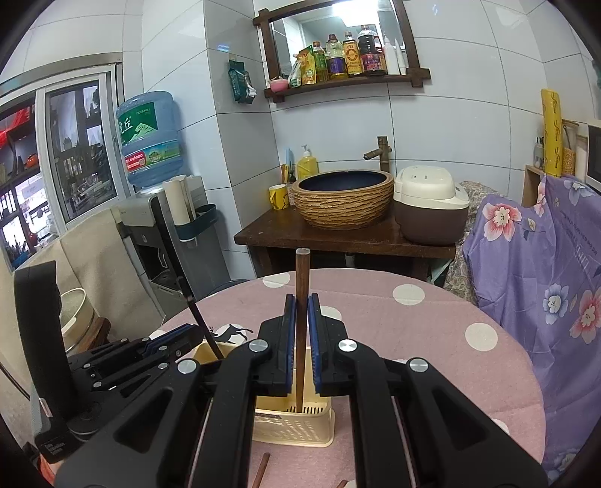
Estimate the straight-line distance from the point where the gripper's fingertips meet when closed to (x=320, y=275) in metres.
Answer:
0.44

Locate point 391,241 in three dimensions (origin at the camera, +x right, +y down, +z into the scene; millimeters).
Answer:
(268, -1, 654)

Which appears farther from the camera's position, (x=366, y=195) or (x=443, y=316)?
(x=366, y=195)

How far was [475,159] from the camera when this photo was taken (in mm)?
767

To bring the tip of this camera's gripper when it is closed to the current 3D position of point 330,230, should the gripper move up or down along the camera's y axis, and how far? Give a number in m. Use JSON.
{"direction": "up", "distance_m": 0.078}

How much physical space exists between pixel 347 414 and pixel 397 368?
0.27m

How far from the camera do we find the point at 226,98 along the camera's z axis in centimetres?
75.7

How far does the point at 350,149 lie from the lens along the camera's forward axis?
39.25 inches

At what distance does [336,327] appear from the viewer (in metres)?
0.10

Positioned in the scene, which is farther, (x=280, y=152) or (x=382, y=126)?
(x=280, y=152)

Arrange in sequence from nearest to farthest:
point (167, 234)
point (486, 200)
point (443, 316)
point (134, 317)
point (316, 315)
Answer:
point (316, 315) < point (443, 316) < point (486, 200) < point (167, 234) < point (134, 317)

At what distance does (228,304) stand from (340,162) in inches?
32.73

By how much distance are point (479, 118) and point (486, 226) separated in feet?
1.88

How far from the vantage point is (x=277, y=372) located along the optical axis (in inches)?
2.68

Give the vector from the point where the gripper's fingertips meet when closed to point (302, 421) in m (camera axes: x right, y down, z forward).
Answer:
(0.000, 0.113, 0.021)

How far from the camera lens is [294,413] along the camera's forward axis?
5.59 inches

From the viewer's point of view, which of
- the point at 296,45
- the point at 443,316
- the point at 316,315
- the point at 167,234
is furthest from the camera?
the point at 296,45

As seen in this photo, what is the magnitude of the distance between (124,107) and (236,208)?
64.9 centimetres

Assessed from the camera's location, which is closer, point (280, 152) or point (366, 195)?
point (366, 195)

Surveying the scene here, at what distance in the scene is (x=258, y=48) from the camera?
86.6cm

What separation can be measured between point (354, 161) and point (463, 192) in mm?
558

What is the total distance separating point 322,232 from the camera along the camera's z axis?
787 millimetres

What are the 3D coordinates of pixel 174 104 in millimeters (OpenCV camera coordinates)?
(-550, -600, 764)

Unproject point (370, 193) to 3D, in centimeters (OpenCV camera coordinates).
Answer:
(21.5, -14.9, 68.1)

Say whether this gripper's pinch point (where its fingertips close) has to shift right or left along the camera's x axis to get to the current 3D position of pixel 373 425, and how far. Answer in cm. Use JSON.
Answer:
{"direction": "right", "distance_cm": 1.7}

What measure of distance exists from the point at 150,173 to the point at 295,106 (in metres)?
0.73

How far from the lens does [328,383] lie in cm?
6.4
